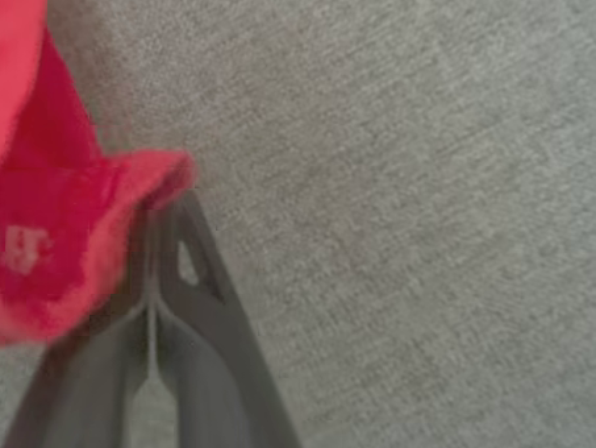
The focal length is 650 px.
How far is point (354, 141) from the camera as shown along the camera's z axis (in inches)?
4.55

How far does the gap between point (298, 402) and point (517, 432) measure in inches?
1.39

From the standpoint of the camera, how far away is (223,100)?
0.379 ft

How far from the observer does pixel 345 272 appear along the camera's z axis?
115mm

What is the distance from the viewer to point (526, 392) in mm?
114

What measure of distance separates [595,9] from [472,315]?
56 mm

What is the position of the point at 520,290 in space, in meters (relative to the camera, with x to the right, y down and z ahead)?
(0.036, 0.011, 0.115)

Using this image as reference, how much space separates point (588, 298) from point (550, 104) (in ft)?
0.107

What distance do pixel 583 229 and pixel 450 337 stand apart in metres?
0.028

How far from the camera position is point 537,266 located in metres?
0.115

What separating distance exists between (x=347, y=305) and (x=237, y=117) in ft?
0.125

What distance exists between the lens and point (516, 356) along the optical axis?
115mm

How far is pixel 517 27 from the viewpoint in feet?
0.384

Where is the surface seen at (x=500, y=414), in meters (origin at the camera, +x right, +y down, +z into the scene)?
(0.032, 0.031, 0.114)

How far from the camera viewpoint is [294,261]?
0.114 metres

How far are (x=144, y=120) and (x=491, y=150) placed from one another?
6.1cm

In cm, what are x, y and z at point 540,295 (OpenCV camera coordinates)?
(3.9, 1.2, 11.5)

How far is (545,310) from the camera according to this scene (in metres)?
0.115
